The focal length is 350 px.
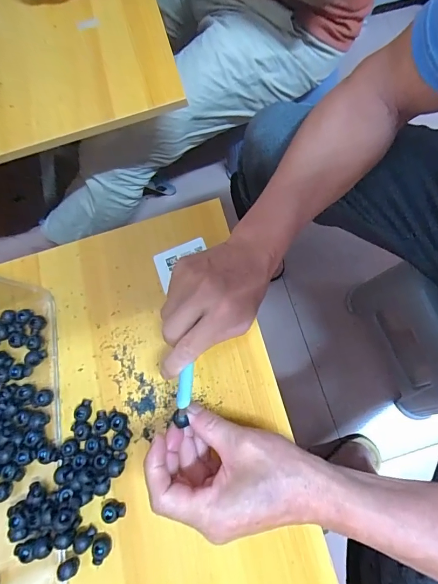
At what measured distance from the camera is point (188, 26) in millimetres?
715

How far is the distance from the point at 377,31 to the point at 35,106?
1.138m

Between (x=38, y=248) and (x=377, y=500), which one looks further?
(x=38, y=248)

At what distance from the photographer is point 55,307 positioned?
15.76 inches

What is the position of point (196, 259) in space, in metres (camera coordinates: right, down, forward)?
(-0.020, -0.032, 0.329)

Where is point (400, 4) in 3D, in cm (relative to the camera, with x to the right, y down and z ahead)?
(57.3, -91.1, 97.8)

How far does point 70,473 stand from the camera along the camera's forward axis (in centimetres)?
34.7

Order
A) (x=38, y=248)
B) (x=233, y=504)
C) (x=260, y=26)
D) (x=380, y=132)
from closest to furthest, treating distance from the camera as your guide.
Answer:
1. (x=233, y=504)
2. (x=380, y=132)
3. (x=260, y=26)
4. (x=38, y=248)

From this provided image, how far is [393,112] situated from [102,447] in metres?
0.430

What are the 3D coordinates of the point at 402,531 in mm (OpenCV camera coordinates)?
(131, 168, 256)

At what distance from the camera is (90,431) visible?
1.183 feet

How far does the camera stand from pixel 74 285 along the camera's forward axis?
406mm

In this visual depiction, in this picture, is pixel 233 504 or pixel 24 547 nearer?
pixel 233 504

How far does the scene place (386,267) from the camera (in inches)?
30.78

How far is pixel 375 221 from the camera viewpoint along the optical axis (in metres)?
0.423

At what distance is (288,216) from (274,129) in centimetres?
12.9

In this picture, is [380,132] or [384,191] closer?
[380,132]

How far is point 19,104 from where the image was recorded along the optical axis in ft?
1.584

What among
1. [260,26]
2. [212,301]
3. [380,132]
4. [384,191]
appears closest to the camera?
[212,301]

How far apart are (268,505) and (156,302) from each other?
0.215 meters

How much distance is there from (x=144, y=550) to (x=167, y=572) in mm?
26

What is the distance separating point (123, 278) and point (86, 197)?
0.412 metres

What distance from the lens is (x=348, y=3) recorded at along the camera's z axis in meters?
0.501
